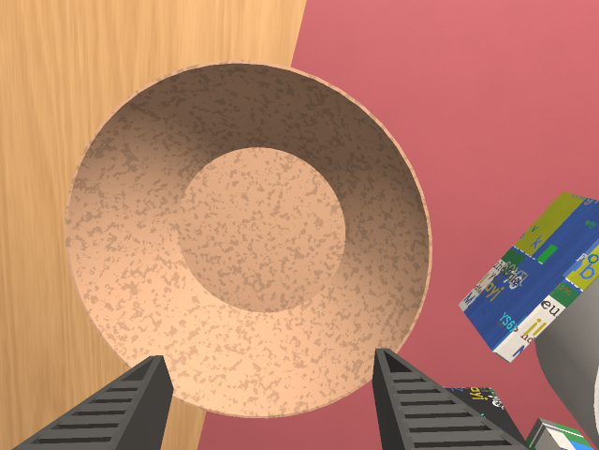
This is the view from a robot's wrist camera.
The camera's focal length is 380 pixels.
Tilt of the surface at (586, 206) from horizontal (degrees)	90°
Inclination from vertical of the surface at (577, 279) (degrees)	89°
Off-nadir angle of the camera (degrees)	14°
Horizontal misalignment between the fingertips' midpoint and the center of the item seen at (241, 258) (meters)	0.024 m
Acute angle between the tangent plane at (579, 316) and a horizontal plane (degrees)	87°
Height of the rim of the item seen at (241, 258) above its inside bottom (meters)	0.035 m
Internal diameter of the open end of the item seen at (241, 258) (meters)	0.130 m
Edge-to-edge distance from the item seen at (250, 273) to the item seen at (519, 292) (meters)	0.029 m
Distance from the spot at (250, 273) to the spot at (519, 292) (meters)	0.109 m
